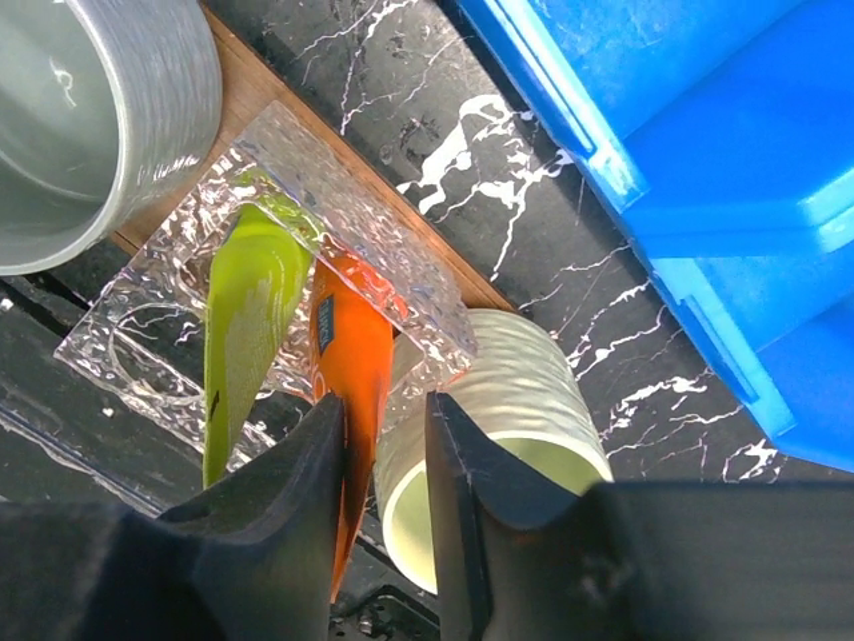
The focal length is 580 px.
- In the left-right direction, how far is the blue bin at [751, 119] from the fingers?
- Right by 13.9 centimetres.
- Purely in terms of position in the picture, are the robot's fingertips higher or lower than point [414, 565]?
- Higher.
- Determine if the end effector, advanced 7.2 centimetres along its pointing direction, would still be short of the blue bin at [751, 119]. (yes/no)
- Yes.
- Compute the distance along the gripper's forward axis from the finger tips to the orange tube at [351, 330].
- 2.4 centimetres.
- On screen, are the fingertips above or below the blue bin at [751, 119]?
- Below.
